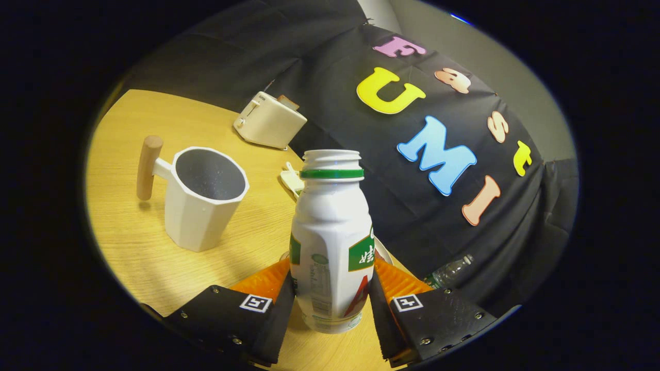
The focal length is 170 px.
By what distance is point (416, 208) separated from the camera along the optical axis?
727mm

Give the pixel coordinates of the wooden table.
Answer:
(134,226)

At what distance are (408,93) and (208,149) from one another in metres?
0.963

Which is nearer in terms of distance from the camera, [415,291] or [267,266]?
[415,291]

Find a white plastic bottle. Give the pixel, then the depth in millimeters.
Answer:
(330, 226), 88 millimeters

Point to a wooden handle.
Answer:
(148, 167)

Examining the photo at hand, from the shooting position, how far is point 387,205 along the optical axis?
76.5 cm

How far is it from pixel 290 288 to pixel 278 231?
0.206 m

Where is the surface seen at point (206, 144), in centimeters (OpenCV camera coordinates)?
(-33.9, -14.7, 33.8)

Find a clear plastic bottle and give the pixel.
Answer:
(449, 271)

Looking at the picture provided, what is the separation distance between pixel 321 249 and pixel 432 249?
84.7 centimetres

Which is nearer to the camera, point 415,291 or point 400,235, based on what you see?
point 415,291

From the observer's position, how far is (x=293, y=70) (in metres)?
0.902

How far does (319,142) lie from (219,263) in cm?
80.7

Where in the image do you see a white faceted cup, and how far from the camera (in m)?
(203, 198), 0.100 m

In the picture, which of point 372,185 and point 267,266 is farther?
point 372,185

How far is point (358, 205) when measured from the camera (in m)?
0.096

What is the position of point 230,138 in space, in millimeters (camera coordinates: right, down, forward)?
(-346, -205, 465)

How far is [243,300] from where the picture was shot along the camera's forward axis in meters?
0.061

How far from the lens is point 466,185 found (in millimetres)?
648

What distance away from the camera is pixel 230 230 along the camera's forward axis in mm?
211

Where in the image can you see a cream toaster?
(269, 121)

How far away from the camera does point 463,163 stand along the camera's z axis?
64.9cm
